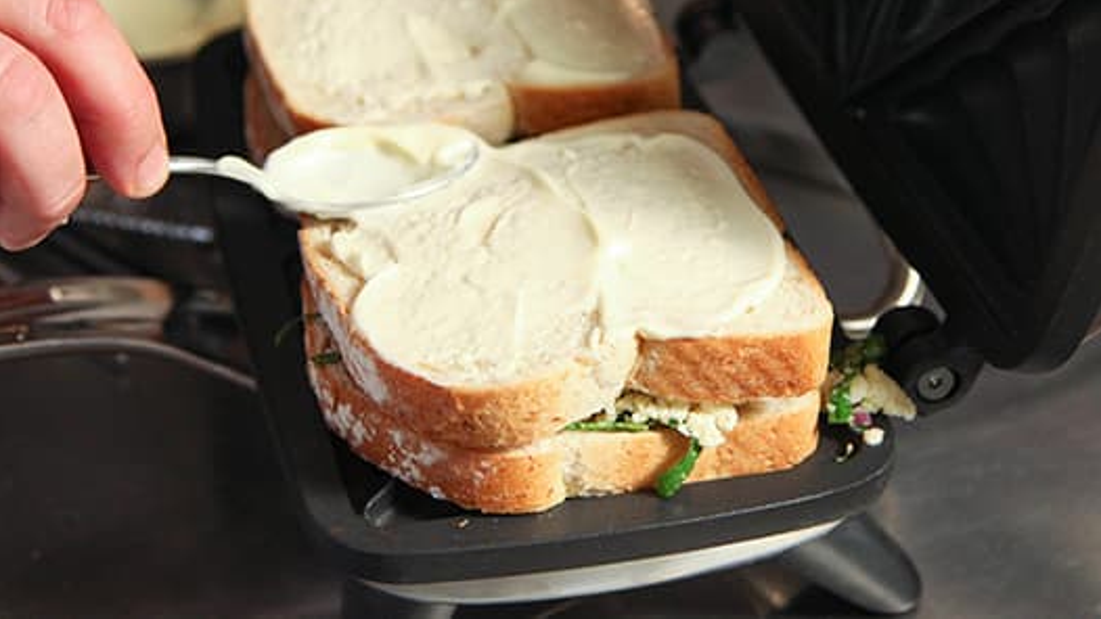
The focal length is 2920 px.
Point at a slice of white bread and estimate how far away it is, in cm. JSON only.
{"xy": [576, 333], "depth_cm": 71.2}
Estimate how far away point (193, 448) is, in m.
0.845
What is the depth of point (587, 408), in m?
0.715
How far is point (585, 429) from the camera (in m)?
0.716
